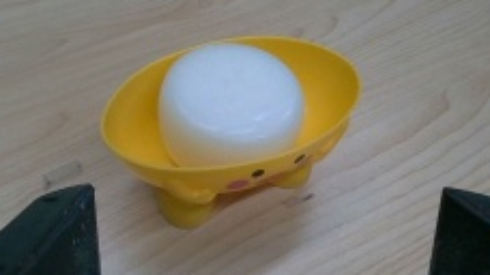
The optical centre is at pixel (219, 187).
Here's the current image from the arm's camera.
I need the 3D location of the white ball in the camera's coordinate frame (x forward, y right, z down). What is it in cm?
19.6, 0.5, -3.9

